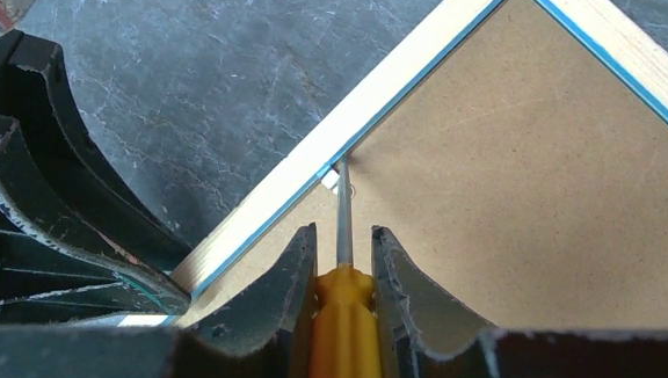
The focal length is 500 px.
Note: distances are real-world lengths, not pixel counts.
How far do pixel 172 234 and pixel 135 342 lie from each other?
8.43 inches

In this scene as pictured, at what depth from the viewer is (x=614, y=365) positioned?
0.103 feet

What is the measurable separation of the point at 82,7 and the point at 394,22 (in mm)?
176

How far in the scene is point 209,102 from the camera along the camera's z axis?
0.26 m

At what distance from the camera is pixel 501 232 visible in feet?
0.67

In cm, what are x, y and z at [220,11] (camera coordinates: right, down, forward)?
(-5.7, -9.0, 25.3)

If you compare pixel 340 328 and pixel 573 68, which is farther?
pixel 573 68

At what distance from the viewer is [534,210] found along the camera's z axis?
20.1cm

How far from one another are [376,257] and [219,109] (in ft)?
0.53

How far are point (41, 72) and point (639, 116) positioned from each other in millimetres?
218

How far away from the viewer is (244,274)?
0.782ft

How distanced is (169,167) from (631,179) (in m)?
0.21

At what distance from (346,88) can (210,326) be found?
0.564ft

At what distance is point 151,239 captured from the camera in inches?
9.07

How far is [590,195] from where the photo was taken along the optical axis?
19.4cm

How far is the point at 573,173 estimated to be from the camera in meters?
0.20

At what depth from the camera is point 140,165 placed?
0.27m

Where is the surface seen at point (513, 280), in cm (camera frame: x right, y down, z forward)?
(7.4, 3.7, 20.3)

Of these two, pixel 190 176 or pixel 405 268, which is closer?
pixel 405 268

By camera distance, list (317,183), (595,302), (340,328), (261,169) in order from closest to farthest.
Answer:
(340,328), (595,302), (317,183), (261,169)

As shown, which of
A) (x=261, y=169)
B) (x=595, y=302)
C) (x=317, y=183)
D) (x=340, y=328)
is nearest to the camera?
(x=340, y=328)

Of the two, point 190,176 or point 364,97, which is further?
point 190,176

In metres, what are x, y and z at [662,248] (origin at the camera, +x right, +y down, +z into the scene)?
(0.126, 0.023, 0.187)
